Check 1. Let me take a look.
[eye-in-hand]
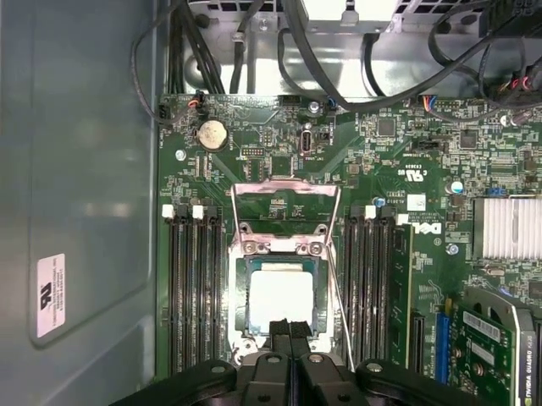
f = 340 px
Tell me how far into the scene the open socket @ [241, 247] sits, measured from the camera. 236 millimetres
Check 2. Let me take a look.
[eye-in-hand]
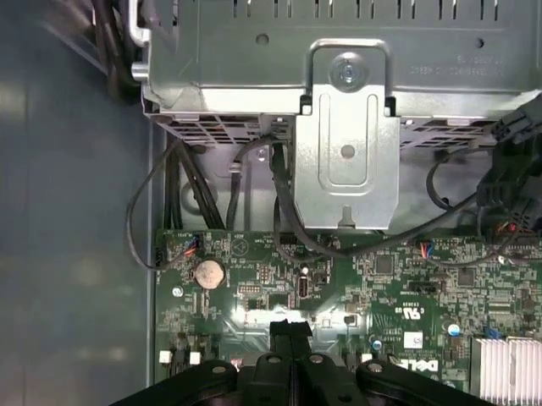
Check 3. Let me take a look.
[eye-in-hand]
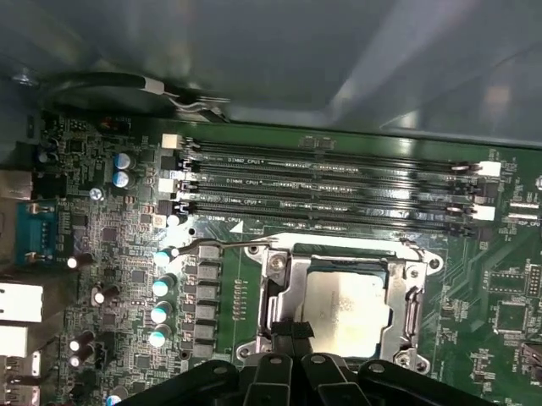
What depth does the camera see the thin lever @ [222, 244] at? 174 millimetres
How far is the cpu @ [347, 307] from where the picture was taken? 168 millimetres
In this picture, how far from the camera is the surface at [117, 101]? 146 millimetres
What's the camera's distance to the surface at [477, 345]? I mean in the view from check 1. 195 millimetres
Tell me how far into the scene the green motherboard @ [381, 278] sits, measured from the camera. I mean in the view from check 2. 238 millimetres
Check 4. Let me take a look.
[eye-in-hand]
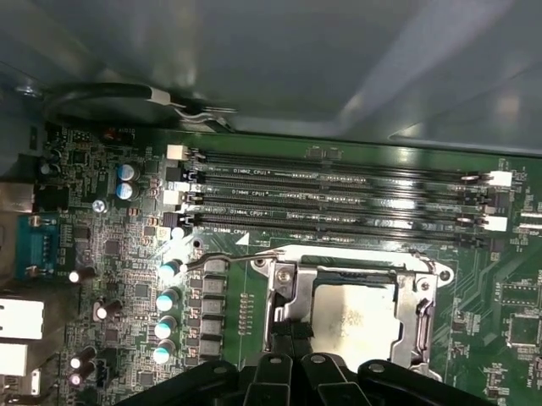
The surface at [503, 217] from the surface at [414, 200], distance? 39 millimetres
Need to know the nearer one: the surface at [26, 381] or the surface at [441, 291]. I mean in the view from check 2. the surface at [26, 381]
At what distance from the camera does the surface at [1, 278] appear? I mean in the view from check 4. 150 millimetres
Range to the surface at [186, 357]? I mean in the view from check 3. 179 millimetres
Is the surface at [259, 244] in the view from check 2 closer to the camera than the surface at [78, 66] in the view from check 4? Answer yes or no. no
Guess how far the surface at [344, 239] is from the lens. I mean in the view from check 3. 173 millimetres
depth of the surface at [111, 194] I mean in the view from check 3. 173 millimetres
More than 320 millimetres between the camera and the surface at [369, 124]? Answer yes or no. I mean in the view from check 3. no
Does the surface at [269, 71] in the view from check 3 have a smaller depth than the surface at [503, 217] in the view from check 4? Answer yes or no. yes
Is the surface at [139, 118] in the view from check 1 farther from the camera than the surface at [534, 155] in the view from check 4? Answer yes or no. yes
